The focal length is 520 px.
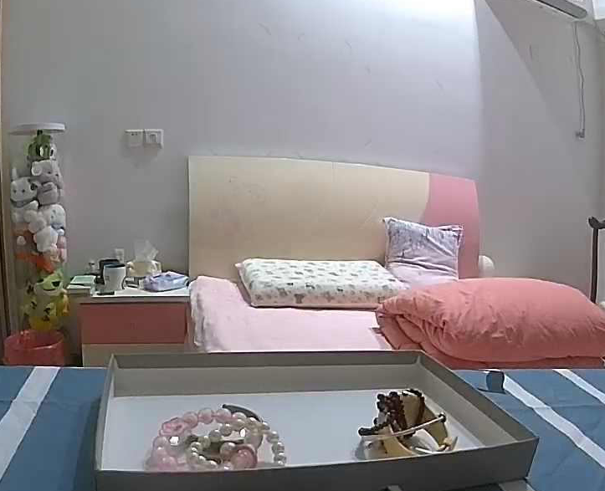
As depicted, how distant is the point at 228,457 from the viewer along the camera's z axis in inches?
13.02

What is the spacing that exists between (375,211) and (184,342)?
1.094m

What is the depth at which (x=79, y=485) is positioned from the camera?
0.933 ft

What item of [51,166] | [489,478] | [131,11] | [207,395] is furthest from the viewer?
[131,11]

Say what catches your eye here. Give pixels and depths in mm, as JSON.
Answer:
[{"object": "grey tray", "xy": [313, 486], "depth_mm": 291}]

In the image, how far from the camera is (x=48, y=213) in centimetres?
195.8

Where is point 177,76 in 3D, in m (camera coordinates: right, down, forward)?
(-0.524, -0.794, 2.244)

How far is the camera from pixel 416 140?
2.567m

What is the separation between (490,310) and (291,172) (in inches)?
49.12

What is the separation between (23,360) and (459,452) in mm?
1891

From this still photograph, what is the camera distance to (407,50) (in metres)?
2.518

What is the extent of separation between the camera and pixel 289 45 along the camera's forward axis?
2.362m

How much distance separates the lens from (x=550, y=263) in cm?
286.5

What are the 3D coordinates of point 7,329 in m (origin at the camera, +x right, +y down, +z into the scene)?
(-1.361, 0.362, 2.081)

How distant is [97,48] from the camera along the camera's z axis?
2.135m

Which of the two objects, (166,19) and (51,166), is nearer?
(51,166)

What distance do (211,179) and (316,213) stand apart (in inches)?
19.79

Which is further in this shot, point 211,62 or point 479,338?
point 211,62
